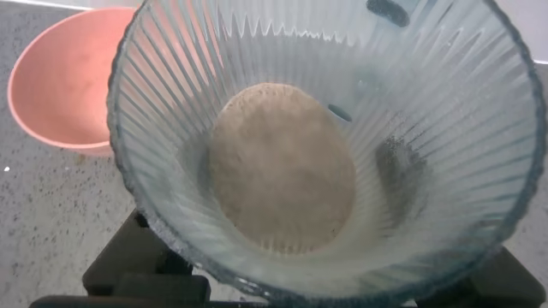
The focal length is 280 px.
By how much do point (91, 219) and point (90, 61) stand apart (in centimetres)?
15.2

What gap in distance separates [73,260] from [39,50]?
0.186 meters

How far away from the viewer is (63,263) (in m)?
0.239

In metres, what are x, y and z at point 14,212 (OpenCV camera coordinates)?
(-0.237, 0.051, 0.254)

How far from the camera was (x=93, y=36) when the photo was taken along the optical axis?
26.2 centimetres

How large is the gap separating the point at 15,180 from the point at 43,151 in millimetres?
34

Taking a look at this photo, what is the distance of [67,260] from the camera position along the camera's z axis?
0.785 ft

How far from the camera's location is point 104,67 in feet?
0.903

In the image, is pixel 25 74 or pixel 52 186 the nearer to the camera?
pixel 25 74

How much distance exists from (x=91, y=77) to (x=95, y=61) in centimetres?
1.6

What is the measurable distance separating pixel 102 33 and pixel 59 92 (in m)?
0.069

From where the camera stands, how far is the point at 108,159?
0.278 metres

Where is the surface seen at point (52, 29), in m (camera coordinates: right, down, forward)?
(-0.196, -0.114, 0.246)

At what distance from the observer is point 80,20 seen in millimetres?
255

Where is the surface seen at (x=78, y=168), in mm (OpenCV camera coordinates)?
(-192, 11, 273)

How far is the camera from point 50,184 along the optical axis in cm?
26.5

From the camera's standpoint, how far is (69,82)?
259mm

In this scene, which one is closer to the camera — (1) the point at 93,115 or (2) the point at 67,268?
(2) the point at 67,268

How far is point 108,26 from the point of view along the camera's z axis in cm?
26.3

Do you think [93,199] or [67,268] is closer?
[67,268]

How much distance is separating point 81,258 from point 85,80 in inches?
6.56
